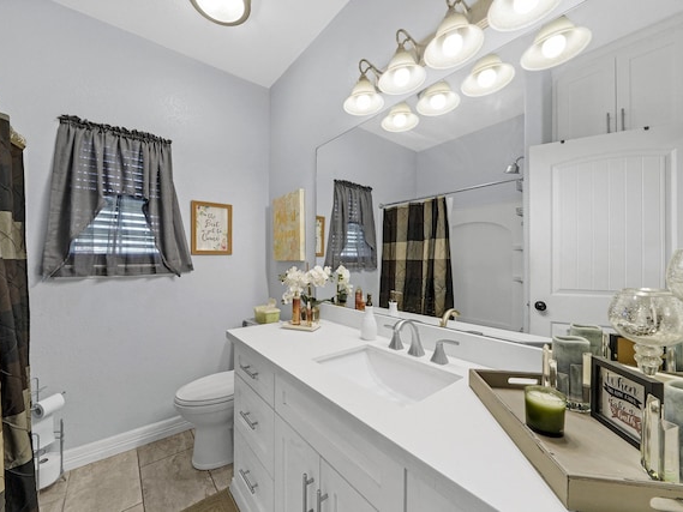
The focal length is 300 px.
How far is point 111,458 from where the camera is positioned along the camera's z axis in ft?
6.38

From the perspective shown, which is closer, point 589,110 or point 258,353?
point 589,110

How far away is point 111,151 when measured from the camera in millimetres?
1973

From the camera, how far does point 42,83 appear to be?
5.89 feet

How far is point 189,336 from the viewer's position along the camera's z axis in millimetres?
2277

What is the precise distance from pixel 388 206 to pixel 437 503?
4.06 feet

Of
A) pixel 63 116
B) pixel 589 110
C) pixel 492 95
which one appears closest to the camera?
pixel 589 110

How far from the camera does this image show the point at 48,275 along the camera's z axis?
1791mm

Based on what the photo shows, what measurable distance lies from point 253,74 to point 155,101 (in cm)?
79

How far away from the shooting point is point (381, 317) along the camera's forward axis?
1596 mm

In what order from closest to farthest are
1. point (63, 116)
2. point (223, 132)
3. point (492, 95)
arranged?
point (492, 95) → point (63, 116) → point (223, 132)

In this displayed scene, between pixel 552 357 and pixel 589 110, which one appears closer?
pixel 552 357

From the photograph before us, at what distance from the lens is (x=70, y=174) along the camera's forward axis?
1.85 m

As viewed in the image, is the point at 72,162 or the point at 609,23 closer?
the point at 609,23

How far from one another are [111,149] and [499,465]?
8.24 ft

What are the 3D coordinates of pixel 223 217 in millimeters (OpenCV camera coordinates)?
(-931, -305, 2431)

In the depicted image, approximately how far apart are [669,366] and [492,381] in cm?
37

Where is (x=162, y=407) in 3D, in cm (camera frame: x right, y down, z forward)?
(-126, 107, 217)

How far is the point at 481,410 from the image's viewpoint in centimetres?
77

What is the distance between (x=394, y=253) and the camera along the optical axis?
5.08 ft

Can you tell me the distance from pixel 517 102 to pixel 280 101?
1.98 m

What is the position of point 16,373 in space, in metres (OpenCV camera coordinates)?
(-0.91, 0.33, 0.87)

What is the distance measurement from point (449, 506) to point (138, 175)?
2.40m
